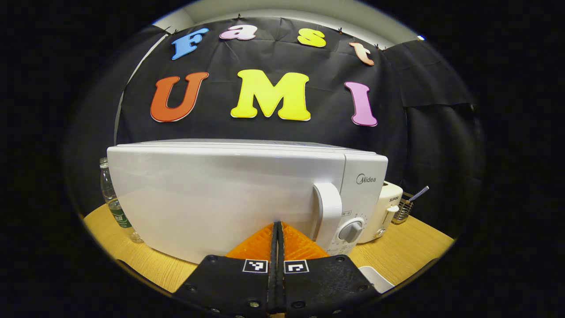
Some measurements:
Is the camera more than 50 mm away from the handle @ <329, 211>? Yes
What is the direct line distance between the dial @ <352, 230> and the handle @ <329, 211>? Answer in a sentence. I'd say 69 mm.
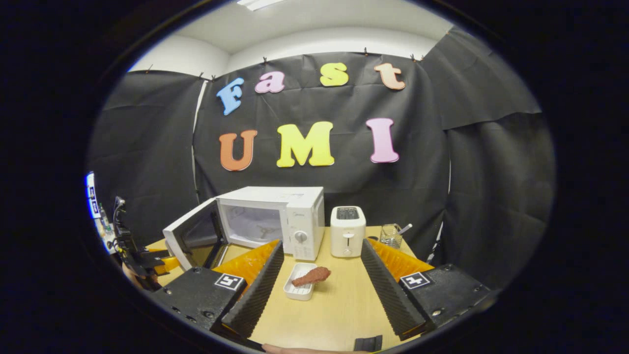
Is the camera more than 300 mm away from the point at <247, 247>? Yes
What is the direct line distance between the small white tray @ <298, 290> and the white toaster @ <348, 231>? Answer in a sentence. I'd say 271 mm.
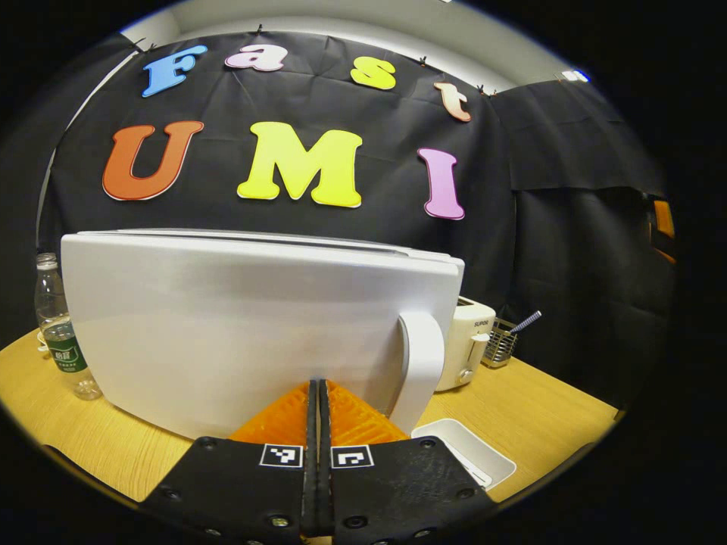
Is the camera more than 2000 mm away from the point at <513, 179>? No
What is the direct line distance between the curved white door handle @ <422, 367> and the point at <513, 179>? Answer in a sentence. I'd say 1121 mm.
